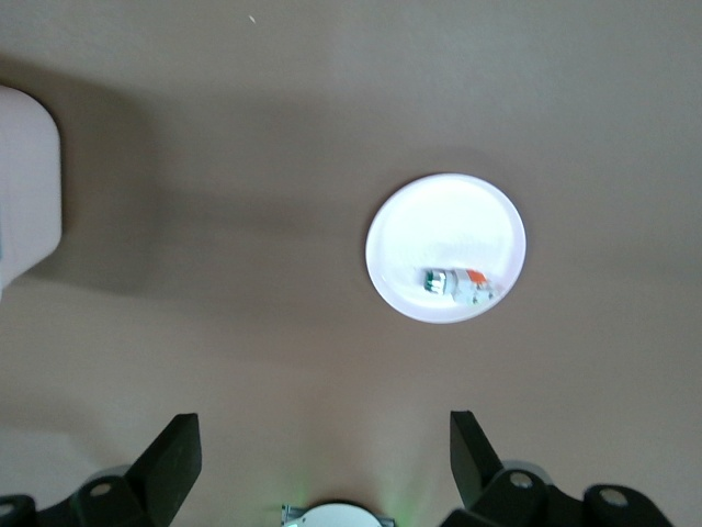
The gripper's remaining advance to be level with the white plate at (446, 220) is 342 mm.
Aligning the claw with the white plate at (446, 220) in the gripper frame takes 123 mm to the right and 73 mm up.
